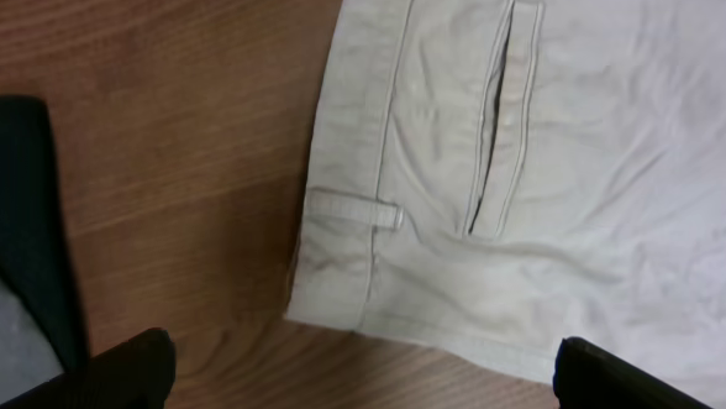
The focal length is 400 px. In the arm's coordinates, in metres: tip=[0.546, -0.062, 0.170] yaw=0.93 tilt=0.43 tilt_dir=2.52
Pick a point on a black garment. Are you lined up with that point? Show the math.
Black garment: pixel (15, 209)
Spot straight below the gripper: (368, 254)
Offset right in the picture ≈ -0.221 m
Offset up in the picture ≈ 0.029 m
Picture right, in the arm's axes = (cos(yaw), sin(yaw)) = (cos(0.93), sin(0.93)) = (0.598, 0.802)
Picture up, in the arm's axes = (-sin(yaw), cos(yaw)) = (-0.802, 0.598)
Move = offset right × picture right + offset up × picture up = -0.221 × (0.598, 0.802) + 0.029 × (-0.802, 0.598) = (-0.155, -0.160) m
Goal = tip + move = (0.546, -0.062) + (-0.155, -0.160) = (0.391, -0.222) m
Distance to move = √((-0.155)² + (-0.160)²) = 0.223 m
Lined up (within 0.02 m)? 0.223 ≥ 0.02, so no
